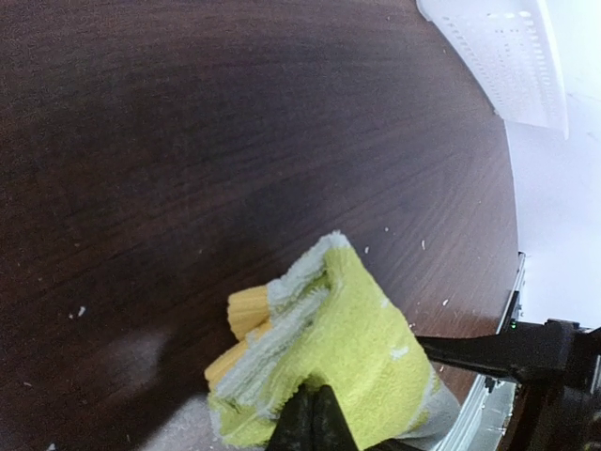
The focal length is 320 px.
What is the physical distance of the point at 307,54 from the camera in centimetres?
12.9

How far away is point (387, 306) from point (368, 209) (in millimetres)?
72

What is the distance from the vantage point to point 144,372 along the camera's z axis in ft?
0.276

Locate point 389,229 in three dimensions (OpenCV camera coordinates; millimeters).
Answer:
(46, -3, 176)

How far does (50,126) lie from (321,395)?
0.108m

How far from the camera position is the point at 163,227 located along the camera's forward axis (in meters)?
0.090

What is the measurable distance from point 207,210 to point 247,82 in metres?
0.052

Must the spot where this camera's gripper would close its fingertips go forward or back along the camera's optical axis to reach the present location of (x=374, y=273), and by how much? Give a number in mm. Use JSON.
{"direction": "forward", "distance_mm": 73}

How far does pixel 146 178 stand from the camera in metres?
0.085

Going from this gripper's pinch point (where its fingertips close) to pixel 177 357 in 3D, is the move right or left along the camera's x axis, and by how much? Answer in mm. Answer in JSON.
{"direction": "left", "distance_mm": 44}

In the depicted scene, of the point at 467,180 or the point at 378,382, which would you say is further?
the point at 467,180

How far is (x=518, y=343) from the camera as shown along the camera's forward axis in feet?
0.340

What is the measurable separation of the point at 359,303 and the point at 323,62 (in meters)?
0.113

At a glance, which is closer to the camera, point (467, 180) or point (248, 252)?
point (248, 252)

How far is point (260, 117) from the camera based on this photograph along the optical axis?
11.4cm

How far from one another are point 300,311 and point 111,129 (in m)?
0.078

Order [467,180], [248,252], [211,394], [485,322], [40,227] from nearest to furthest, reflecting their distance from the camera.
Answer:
[40,227], [211,394], [248,252], [467,180], [485,322]

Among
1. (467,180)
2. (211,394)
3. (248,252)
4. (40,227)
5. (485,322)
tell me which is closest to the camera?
(40,227)

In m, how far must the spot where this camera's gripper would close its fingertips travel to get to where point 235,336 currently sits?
0.035

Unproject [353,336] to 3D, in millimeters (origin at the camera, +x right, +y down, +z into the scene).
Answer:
(14, 31, 91)

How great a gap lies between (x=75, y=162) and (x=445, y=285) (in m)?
0.253

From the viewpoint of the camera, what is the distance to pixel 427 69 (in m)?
0.220

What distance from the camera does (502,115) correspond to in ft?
1.228

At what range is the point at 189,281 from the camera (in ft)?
0.315

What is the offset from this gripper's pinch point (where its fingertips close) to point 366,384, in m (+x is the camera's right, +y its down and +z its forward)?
(0.018, -0.004, 0.001)

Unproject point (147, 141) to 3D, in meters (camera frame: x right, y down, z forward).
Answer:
(-0.049, -0.028, 0.085)

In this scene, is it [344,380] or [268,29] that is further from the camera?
[268,29]
